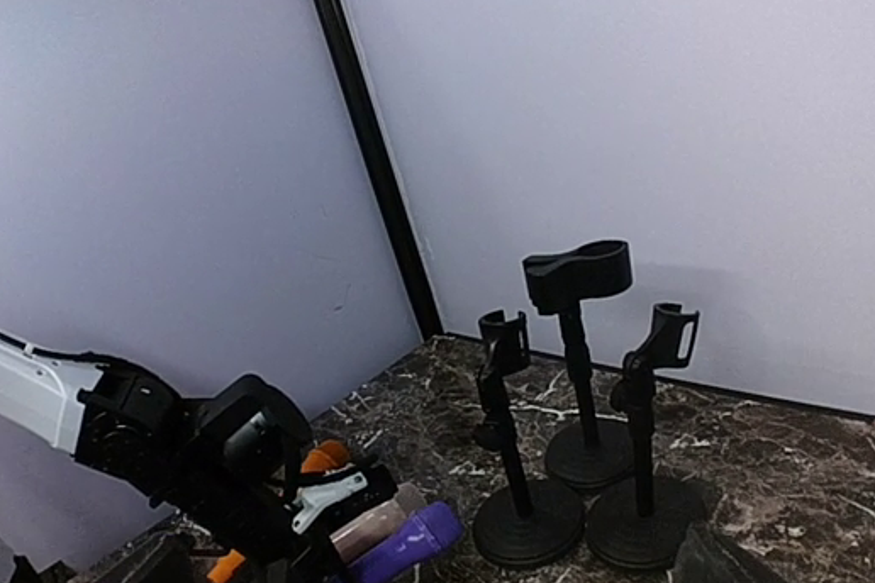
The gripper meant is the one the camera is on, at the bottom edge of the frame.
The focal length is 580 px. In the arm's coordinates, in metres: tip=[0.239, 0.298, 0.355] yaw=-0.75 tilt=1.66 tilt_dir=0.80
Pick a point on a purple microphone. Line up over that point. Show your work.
Purple microphone: pixel (429, 531)
Spot straight below the gripper: below the image
Error right in the image ≈ -0.082 m
Error up in the image ≈ 0.305 m
Image right, in the arm's axes = (cos(yaw), sin(yaw)) = (cos(-0.75), sin(-0.75)) = (0.732, -0.682)
Image up, in the arm's axes = (-sin(yaw), cos(yaw)) = (0.682, 0.732)
Move = error right * image right + error up * image up = -0.082 * (0.732, -0.682) + 0.305 * (0.682, 0.732) = (0.148, 0.279) m
Goal = tip + move = (0.239, 0.298) + (0.148, 0.279) = (0.387, 0.577) m
Distance to move = sqrt(0.148^2 + 0.279^2) = 0.316 m
Lined up before moving (within 0.02 m)? 0.316 >= 0.02, so no
